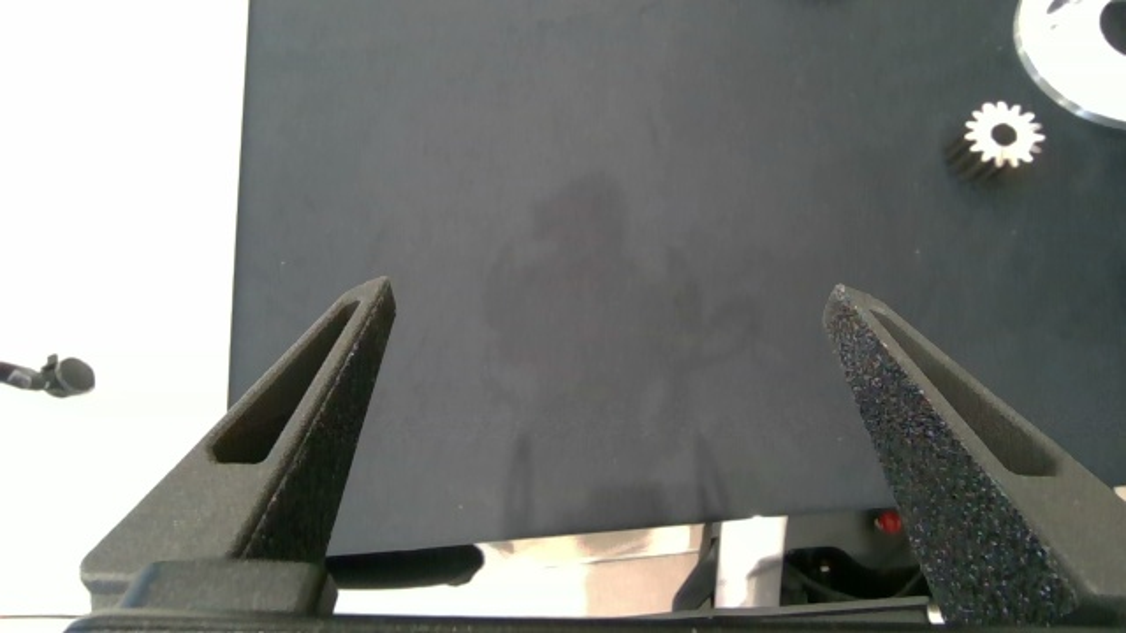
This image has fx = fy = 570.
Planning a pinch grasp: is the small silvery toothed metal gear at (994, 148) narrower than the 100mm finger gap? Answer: Yes.
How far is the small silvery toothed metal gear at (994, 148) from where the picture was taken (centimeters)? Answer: 33.0cm.
